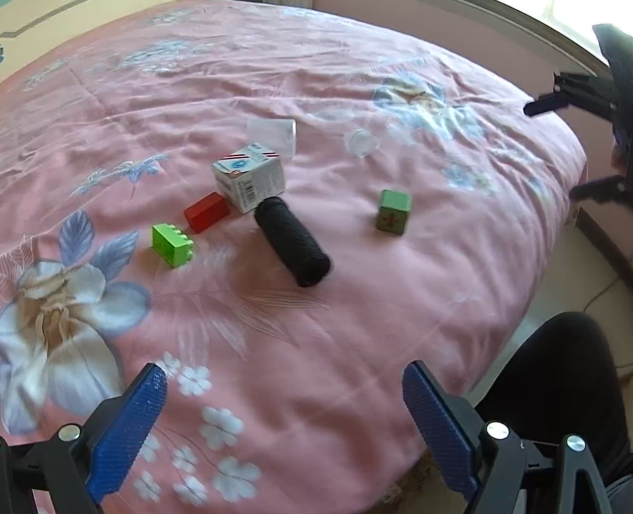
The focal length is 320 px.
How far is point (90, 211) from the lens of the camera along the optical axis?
0.28 meters

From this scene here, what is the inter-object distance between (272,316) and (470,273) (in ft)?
0.62

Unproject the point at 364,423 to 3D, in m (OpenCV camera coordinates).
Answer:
(0.036, 0.115, 0.197)

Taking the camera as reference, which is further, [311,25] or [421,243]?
[311,25]

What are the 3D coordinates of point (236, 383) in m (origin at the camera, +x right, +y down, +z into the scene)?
(-0.055, 0.087, 0.200)

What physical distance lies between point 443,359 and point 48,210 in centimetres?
46.4

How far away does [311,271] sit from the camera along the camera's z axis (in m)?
0.23

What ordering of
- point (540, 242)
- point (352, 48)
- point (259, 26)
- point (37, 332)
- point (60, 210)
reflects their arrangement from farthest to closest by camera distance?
point (259, 26) → point (352, 48) → point (540, 242) → point (60, 210) → point (37, 332)

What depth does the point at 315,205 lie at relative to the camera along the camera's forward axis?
1.023 ft

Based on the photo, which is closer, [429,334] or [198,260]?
[429,334]

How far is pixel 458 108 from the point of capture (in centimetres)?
49.1

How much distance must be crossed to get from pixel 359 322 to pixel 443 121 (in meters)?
0.38

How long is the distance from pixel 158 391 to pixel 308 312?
151mm

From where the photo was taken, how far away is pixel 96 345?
199mm

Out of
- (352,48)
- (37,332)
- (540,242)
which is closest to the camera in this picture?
(37,332)

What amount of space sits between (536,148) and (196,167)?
56.3cm

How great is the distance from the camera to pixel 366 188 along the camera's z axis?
1.104 ft

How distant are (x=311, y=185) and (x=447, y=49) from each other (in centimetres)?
140.8

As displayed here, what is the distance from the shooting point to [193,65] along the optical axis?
1.775ft

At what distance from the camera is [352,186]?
1.105 ft

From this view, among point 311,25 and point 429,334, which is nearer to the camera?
point 429,334

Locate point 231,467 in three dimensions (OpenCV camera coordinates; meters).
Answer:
(-0.053, 0.137, 0.165)

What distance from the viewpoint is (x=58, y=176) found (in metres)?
0.33
